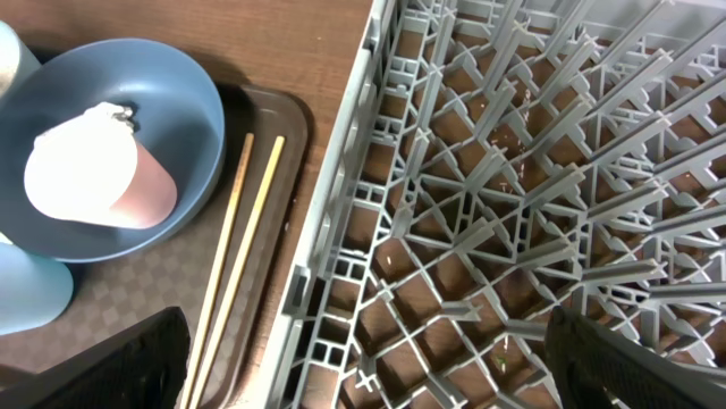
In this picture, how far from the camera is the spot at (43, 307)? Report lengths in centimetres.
About 28.7 cm from the camera.
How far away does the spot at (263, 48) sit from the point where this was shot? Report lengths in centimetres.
Estimated at 38.4 cm.
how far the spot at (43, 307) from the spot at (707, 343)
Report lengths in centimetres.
~51.9 cm
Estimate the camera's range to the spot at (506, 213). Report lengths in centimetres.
31.6 cm from the camera.
